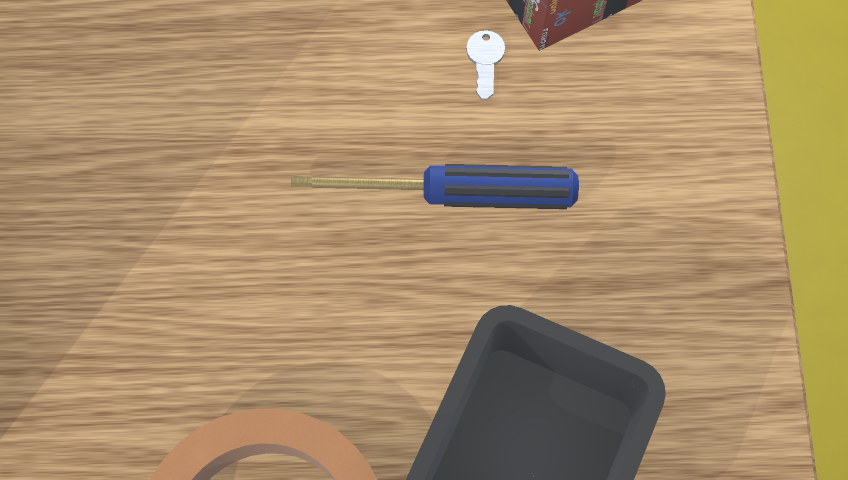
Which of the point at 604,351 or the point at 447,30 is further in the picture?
the point at 447,30

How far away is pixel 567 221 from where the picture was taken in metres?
0.577

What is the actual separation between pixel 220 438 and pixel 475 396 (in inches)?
4.51

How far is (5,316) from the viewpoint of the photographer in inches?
22.12

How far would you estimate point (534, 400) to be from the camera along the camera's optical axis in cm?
54.4

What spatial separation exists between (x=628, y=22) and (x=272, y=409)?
0.266m

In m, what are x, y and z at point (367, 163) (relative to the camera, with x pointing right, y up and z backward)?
(-0.027, 0.037, -0.588)

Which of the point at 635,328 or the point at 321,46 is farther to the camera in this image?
the point at 321,46

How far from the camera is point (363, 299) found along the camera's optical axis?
1.851 ft

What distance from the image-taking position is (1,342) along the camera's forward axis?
0.558 m

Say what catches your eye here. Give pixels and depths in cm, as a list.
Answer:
- screwdriver (474,185): 56.4 cm

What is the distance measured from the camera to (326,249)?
57.3cm

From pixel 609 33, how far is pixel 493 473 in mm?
231

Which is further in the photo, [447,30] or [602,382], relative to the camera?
[447,30]

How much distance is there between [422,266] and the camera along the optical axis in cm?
57.0

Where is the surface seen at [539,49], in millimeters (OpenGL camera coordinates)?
(58, 96, -606)

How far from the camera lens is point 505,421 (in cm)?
54.1

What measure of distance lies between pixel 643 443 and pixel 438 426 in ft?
0.273
